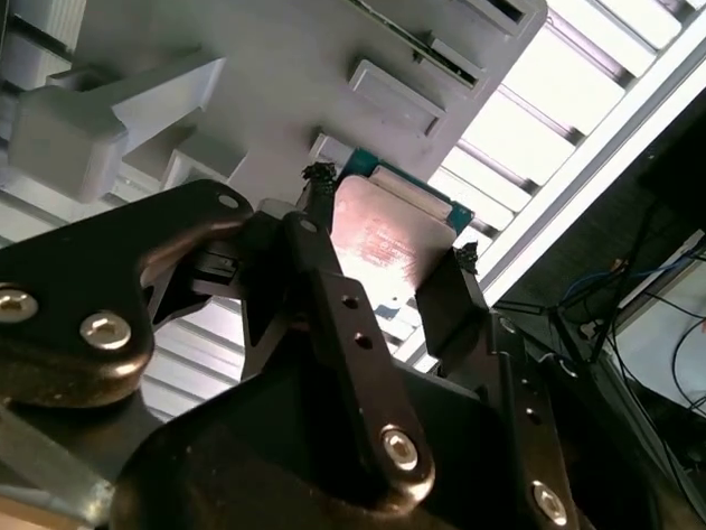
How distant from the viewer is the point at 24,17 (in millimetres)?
250

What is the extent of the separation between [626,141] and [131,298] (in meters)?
0.301

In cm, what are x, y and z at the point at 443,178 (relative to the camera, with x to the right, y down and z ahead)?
(6.0, -5.7, 29.2)

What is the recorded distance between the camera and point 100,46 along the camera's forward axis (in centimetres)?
25.2

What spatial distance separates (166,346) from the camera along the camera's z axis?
0.382 m

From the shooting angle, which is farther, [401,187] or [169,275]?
[401,187]

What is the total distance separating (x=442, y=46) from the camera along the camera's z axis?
0.223 metres

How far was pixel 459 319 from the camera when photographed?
130 mm

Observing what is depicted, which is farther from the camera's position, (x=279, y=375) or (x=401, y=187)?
(x=401, y=187)

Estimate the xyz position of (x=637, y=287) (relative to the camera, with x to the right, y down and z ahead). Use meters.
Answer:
(0.686, 0.054, 1.063)

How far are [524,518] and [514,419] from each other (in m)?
0.020

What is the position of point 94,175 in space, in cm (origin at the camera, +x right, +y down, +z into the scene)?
(-8.5, -2.9, 14.4)

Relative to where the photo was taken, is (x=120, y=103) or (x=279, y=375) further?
(x=120, y=103)

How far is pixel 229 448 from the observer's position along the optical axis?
0.059 m

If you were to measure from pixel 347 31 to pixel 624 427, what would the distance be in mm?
228

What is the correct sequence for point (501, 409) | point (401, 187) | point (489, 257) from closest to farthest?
point (501, 409)
point (401, 187)
point (489, 257)

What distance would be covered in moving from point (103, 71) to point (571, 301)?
125.9 centimetres

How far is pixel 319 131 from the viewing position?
0.891 feet

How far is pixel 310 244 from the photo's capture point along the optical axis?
10.3 cm

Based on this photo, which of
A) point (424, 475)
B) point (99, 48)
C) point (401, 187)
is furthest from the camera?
point (99, 48)

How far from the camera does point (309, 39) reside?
0.245 m

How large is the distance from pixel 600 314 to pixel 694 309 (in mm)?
229

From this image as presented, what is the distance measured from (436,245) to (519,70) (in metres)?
0.166
